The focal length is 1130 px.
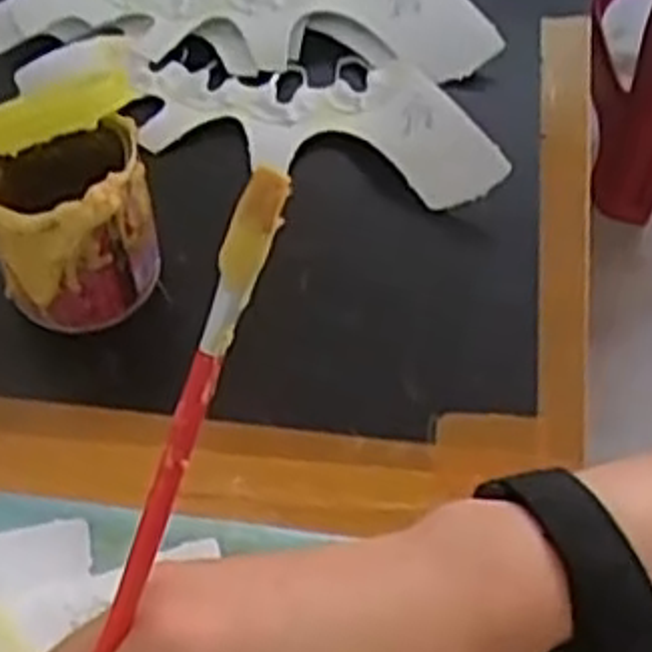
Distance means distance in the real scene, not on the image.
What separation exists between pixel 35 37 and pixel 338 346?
23.0 centimetres

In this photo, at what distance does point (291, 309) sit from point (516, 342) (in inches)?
3.58

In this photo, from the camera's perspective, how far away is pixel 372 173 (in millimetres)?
505

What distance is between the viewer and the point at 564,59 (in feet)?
1.796

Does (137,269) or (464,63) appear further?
(464,63)

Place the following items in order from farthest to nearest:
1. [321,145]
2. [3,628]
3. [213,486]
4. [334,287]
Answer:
[321,145] > [334,287] > [213,486] > [3,628]

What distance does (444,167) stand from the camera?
0.492 meters

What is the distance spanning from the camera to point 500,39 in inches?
21.23

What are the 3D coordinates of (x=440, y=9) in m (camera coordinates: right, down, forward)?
(0.054, -0.151, 0.547)

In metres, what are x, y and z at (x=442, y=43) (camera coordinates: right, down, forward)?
(0.055, -0.134, 0.542)

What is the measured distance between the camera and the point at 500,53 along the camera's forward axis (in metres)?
0.539

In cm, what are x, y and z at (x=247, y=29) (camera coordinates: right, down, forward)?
(-3.8, -14.3, 54.7)

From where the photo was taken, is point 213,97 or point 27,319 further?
point 213,97

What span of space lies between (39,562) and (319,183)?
0.684 feet

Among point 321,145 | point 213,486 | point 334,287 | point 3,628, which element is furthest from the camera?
point 321,145

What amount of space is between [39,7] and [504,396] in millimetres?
297

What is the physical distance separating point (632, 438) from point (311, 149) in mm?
906

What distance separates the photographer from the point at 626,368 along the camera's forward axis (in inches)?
51.00

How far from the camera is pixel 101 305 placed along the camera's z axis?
45.0 centimetres

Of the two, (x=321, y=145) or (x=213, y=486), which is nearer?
(x=213, y=486)

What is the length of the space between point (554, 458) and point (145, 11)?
30.1 cm

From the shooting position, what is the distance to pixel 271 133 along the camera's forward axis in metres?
0.517

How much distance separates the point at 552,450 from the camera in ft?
1.391
